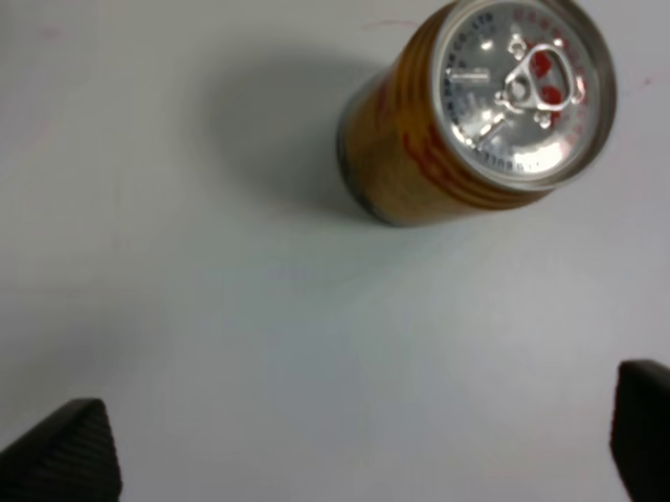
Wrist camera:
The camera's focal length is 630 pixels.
Measured from the camera, the can at column 471, row 115 is 166mm away.
The surface at column 73, row 280 lies at a distance from the can at column 471, row 115 of about 145mm.
The surface at column 173, row 277 lies at roughly 230mm from the camera.
From the viewpoint of this photo, the surface at column 476, row 410 is 254mm away.
The surface at column 297, row 267 lies at roughly 242mm from the camera.
